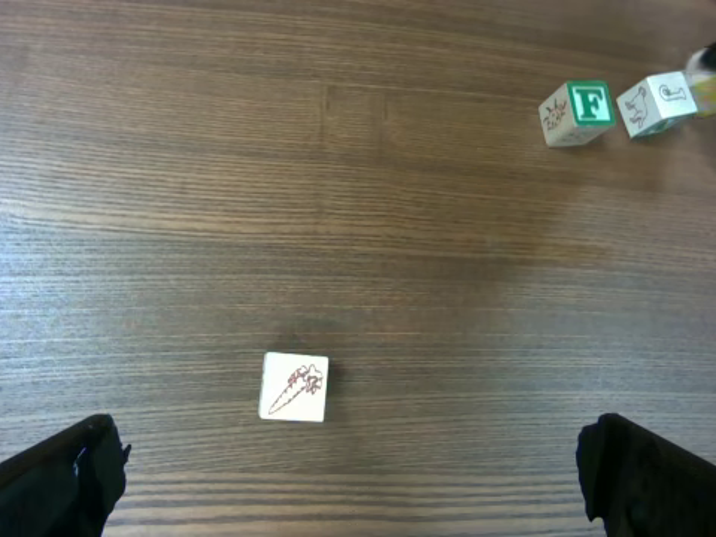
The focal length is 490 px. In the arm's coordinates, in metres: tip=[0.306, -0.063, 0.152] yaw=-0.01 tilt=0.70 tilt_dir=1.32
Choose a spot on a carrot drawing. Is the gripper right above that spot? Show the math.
Carrot drawing: pixel (294, 387)
Going straight down, the gripper lands at: (297, 402)
Error right in the image ≈ -0.002 m
Error up in the image ≈ 0.007 m
Image right, in the arm's axes = (cos(yaw), sin(yaw)) = (cos(-0.01), sin(-0.01)) = (1.000, -0.010)
Image up, in the arm's axes = (-sin(yaw), cos(yaw)) = (0.010, 1.000)
Move = error right × image right + error up × image up = -0.002 × (1.000, -0.010) + 0.007 × (0.010, 1.000) = (-0.002, 0.007) m
Goal = tip + move = (0.306, -0.063) + (-0.002, 0.007) = (0.304, -0.056) m
Length of the move = √((-0.002)² + 0.007²) = 0.007 m
Lined up (within 0.02 m)? 0.007 < 0.02, so yes
